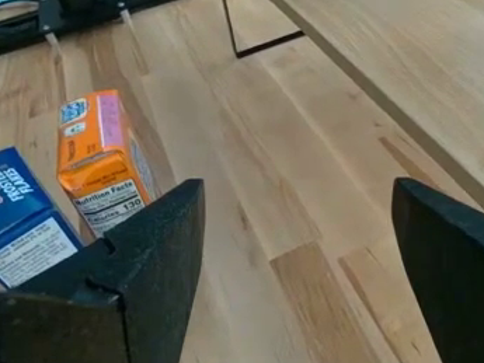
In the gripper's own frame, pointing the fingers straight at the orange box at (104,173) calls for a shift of 10 cm to the left and 7 cm down.
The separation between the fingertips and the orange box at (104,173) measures 18 cm.
